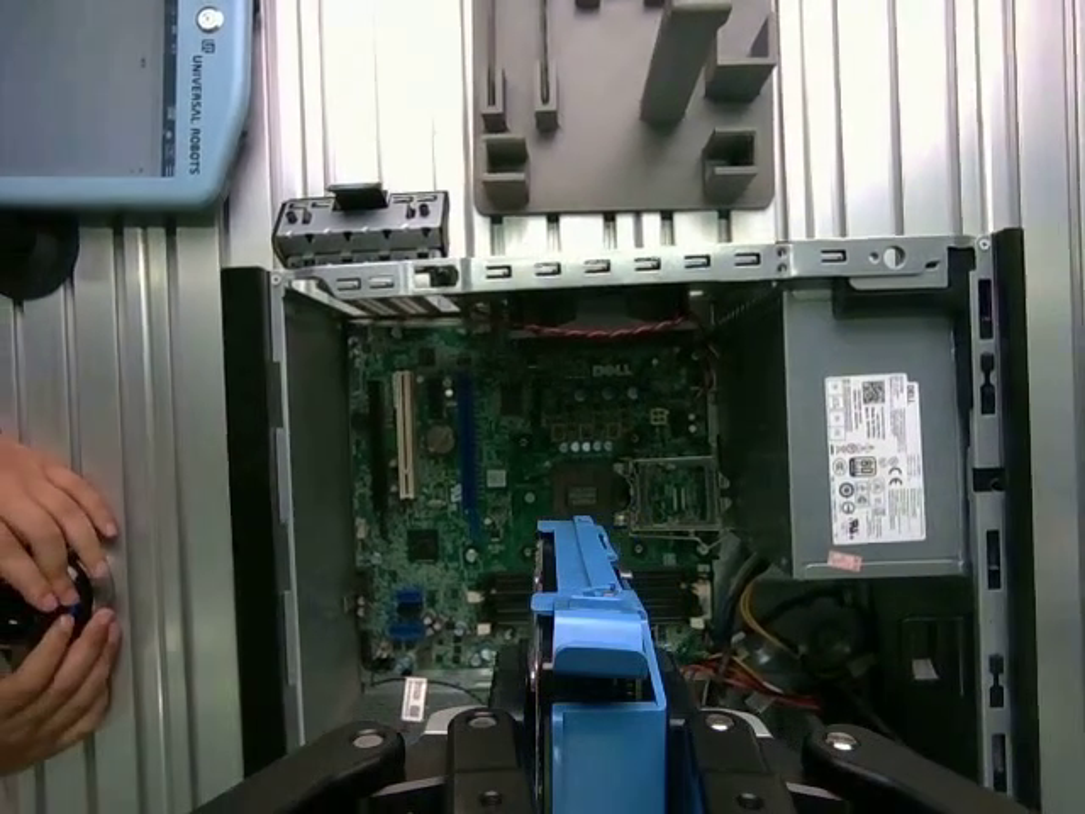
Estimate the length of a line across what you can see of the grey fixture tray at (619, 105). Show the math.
Actual size ≈ 20.4 cm
Opposite edges: (475, 107), (772, 107)
Size in the image = 772 - 475 = 297 px
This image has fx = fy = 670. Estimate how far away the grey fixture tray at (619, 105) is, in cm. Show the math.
Depth = focal length · actual size / size in the image = 670 · 20.4 / 297 = 46.0 cm
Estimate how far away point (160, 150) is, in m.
0.449
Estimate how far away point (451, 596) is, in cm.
45.5
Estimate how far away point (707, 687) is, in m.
0.436
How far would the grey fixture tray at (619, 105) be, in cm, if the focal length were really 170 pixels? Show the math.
Depth = focal length · actual size / size in the image = 170 · 20.4 / 297 = 11.7 cm
